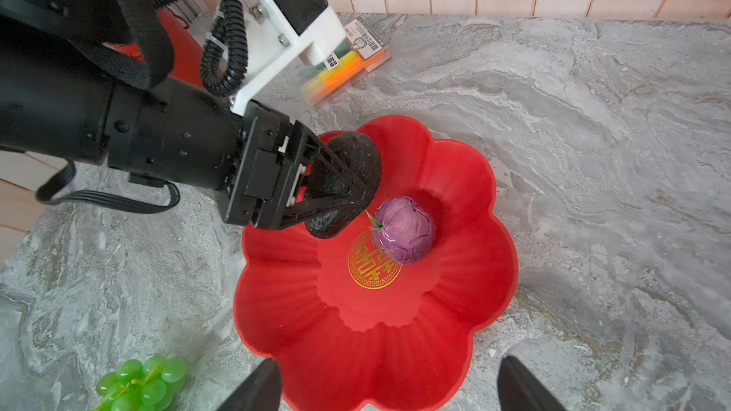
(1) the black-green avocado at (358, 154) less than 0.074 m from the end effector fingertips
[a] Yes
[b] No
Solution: b
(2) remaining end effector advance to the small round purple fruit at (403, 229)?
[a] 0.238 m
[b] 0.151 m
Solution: b
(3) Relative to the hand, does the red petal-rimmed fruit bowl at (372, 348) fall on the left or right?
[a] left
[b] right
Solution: a
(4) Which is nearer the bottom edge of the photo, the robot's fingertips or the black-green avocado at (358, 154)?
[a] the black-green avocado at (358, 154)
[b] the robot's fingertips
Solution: b
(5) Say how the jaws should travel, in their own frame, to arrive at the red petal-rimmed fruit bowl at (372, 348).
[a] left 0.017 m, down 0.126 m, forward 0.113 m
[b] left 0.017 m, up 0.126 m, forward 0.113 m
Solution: a
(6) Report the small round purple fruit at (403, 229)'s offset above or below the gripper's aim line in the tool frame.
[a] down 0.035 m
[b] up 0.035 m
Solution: a
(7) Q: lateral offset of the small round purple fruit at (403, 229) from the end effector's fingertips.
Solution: Right 0.009 m.
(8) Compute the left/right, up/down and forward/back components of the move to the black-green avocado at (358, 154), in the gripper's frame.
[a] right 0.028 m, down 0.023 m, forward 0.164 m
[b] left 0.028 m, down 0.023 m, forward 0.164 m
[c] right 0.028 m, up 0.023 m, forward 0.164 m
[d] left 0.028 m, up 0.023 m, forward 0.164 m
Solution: d
